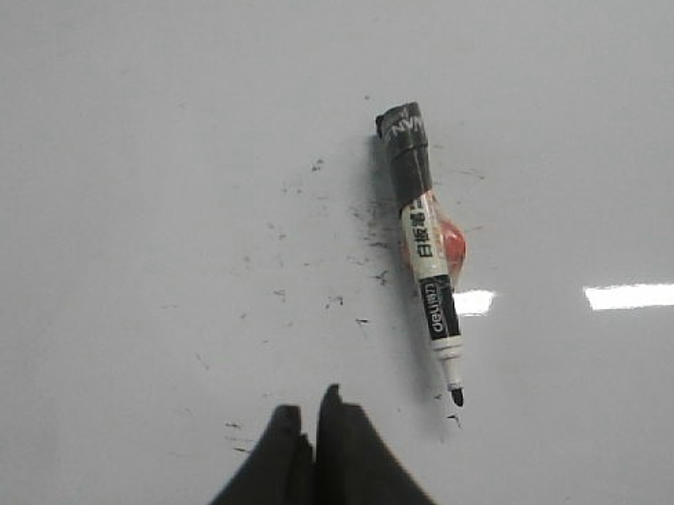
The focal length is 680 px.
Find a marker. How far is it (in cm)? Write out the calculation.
Position in the image: (398, 126)
Opposite edges: (395, 108), (458, 359)
Size in pixels = √((458 - 395)² + (359 - 108)²) = 259 px
Actual size ≈ 11.6 cm
Distance = focal length × actual size / size in pixels = 680 × 11.6 / 259 = 30.5 cm
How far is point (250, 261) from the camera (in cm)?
33.3
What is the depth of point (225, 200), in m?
0.337
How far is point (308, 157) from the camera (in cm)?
33.5
